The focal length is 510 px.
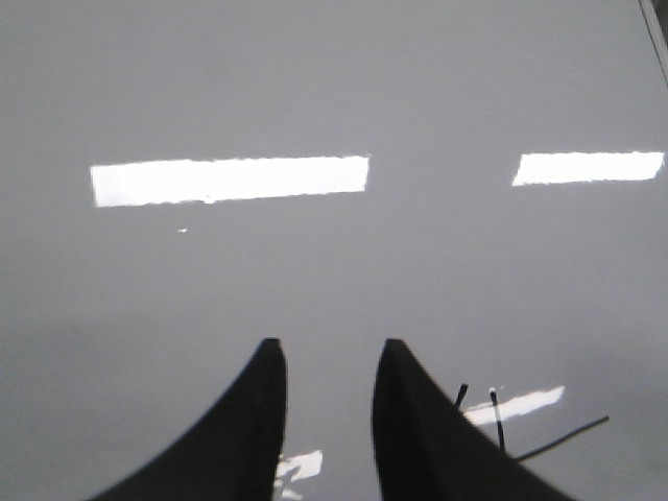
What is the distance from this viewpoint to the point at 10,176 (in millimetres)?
264

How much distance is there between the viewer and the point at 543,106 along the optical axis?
0.441 meters

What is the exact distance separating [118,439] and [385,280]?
0.177m

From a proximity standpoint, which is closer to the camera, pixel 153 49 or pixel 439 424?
pixel 439 424

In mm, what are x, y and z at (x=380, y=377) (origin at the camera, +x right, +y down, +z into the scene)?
(11, 37, 129)

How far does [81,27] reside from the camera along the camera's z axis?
298mm

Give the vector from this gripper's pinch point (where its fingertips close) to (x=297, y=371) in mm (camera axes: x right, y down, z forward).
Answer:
(-21, 49, 182)

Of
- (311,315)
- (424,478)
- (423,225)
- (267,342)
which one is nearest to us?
(424,478)

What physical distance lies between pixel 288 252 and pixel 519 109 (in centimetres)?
24.2

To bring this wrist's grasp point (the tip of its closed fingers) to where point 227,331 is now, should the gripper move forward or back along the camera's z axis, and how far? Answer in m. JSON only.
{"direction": "forward", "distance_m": 0.172}

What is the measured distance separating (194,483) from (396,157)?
1.046ft

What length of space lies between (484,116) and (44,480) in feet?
1.209

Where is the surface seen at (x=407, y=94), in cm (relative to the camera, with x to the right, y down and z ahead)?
(5.4, -10.1, 38.4)

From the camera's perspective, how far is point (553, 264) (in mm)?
401

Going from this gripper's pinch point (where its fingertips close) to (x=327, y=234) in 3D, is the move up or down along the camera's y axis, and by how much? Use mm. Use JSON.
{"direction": "up", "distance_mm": 30}

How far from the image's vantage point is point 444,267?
35.9cm

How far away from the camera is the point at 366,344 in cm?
32.1

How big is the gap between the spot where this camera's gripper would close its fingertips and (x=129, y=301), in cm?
19.0

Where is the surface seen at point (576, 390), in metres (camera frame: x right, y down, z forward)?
(0.175, 0.116, 0.376)

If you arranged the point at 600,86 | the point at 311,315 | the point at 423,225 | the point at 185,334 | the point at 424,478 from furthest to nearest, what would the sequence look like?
the point at 600,86 > the point at 423,225 > the point at 311,315 > the point at 185,334 > the point at 424,478

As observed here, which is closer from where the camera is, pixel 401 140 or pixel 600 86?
pixel 401 140

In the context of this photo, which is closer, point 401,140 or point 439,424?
point 439,424

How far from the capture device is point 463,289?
0.361 metres

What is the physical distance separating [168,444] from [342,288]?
0.254 m

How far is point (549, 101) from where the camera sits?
44.5 cm

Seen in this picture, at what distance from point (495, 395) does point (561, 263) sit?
0.403ft

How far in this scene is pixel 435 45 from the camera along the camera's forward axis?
0.407 metres
